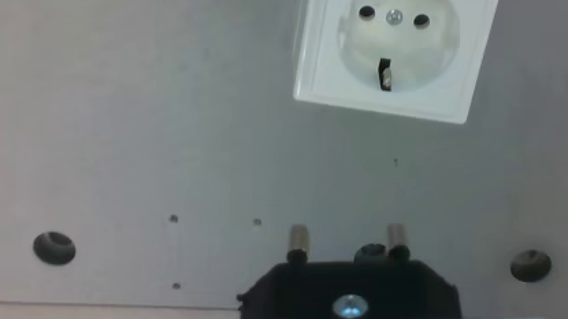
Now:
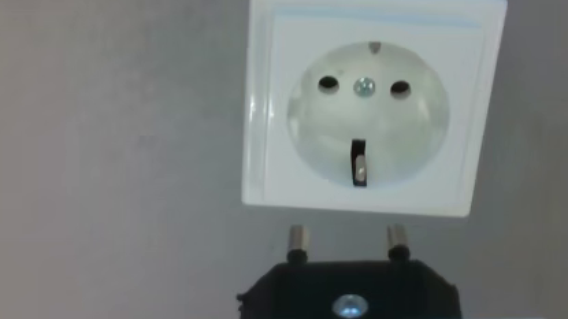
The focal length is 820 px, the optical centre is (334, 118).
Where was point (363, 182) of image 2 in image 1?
[388, 88]
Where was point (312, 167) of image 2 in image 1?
[351, 73]
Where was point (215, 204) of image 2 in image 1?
[258, 113]
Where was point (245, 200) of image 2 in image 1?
[295, 96]
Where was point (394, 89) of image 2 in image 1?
[417, 21]
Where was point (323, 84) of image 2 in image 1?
[363, 12]
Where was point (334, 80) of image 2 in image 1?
[372, 9]
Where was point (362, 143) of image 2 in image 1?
[387, 61]
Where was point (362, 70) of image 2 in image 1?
[393, 3]
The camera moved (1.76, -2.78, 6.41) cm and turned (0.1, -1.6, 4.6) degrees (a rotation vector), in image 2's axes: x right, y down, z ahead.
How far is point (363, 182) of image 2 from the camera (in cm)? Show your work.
In image 1: (388, 88)
Lens distortion: small
Corrected for the turn = (388, 88) rotated by (-0.1, 1.6, -4.6) degrees = (408, 84)
Disparity in y = 84 - 182 = -98 px
Pixels from centre = 84 - 118 = -34 px
Depth = (focal length × move down - pixels from centre × move ahead) / disparity = (820 × (-2.78) - (-34) × 6.41) / (-98) = (-2279.6 - (-217.94)) / (-98) = -2061.66 / (-98) = 21.0 cm
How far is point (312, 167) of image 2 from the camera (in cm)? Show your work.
In image 1: (351, 73)
Lens distortion: small
Corrected for the turn = (351, 73) rotated by (-0.1, 1.6, -4.6) degrees = (370, 72)
Disparity in y = 72 - 167 = -95 px
Pixels from centre = 72 - 118 = -46 px
Depth = (focal length × move down - pixels from centre × move ahead) / disparity = (820 × (-2.78) - (-46) × 6.41) / (-95) = (-2279.6 - (-294.86)) / (-95) = -1984.74 / (-95) = 20.9 cm
